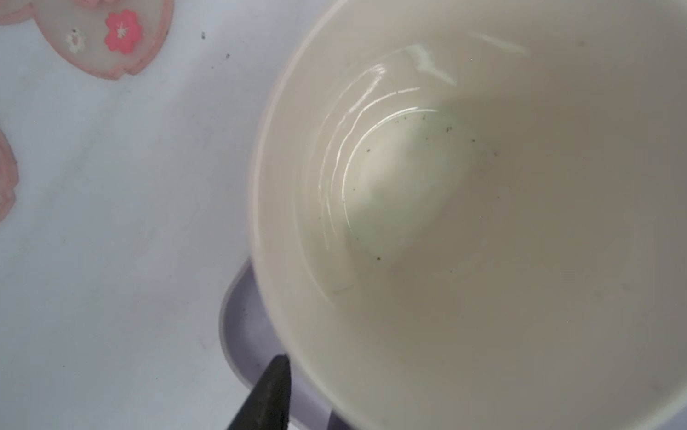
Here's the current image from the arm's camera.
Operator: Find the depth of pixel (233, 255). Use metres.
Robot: 0.153 m
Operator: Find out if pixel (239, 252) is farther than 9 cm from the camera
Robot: Yep
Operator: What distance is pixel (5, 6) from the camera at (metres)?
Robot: 0.141 m
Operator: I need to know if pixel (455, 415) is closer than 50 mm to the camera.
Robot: Nope
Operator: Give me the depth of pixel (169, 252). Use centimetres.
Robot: 15.5 cm
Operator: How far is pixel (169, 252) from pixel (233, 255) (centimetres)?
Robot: 3.2 cm
